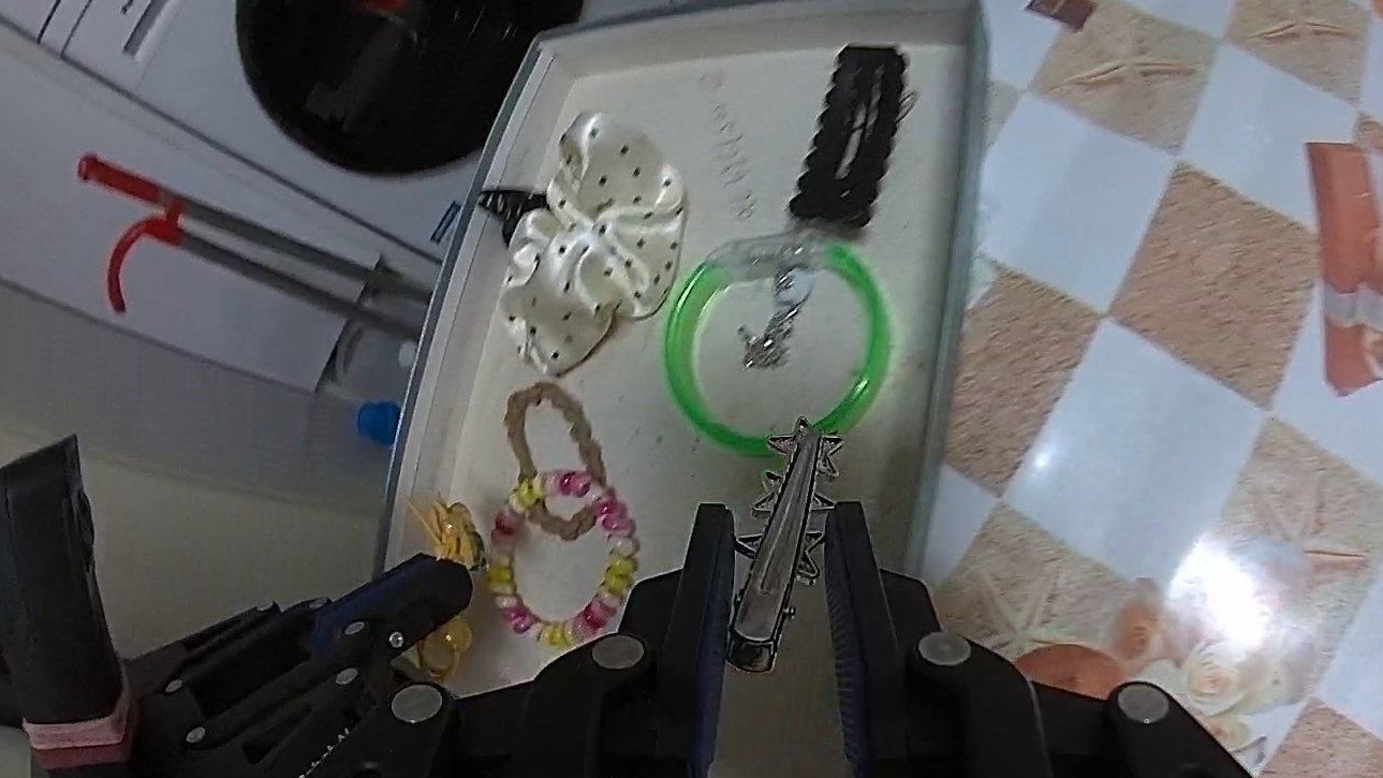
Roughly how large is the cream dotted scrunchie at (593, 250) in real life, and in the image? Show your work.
Actual size ≈ 9.9 cm
Opposite edges: (537, 370), (652, 140)
Size in the image = √((652 - 537)² + (370 - 140)²) = 257 px
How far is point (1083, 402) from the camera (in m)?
0.19
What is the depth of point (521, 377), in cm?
26.9
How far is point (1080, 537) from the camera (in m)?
0.18
